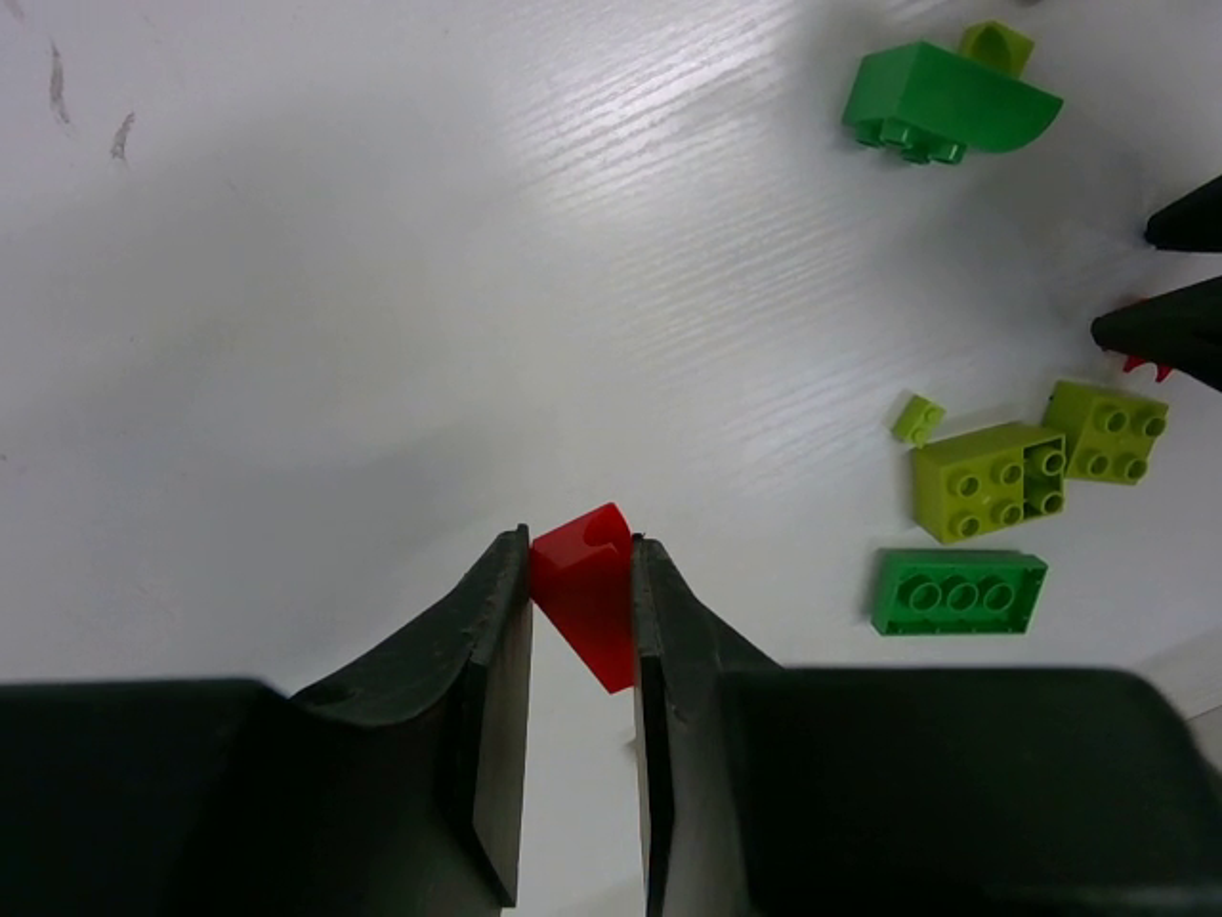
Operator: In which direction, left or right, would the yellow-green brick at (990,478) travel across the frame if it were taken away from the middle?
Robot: Right.
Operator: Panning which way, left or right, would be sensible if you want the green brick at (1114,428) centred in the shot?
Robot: Right.
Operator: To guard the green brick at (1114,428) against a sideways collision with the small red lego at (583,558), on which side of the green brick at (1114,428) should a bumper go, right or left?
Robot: Left.
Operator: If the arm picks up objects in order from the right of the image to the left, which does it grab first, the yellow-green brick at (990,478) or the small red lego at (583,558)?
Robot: The yellow-green brick.
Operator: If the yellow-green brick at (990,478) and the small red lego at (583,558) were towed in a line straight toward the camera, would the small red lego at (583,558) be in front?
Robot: Yes.
